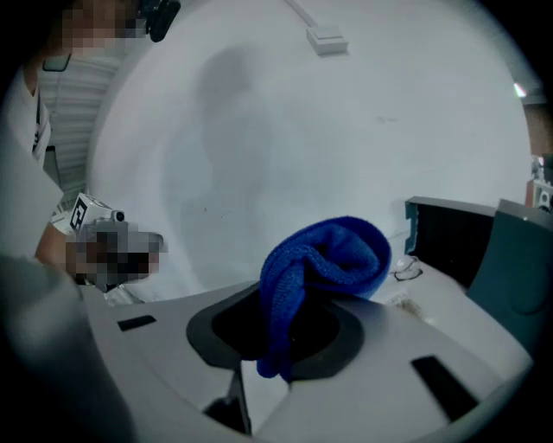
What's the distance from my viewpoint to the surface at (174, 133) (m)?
~0.333 meters
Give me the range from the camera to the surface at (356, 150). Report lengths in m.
~0.261 meters
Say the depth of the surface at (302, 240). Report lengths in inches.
~3.4 inches
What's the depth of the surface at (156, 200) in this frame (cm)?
~44.9 centimeters
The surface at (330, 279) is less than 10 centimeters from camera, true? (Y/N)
Y
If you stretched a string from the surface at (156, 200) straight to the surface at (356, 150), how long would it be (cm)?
~74.6 centimeters
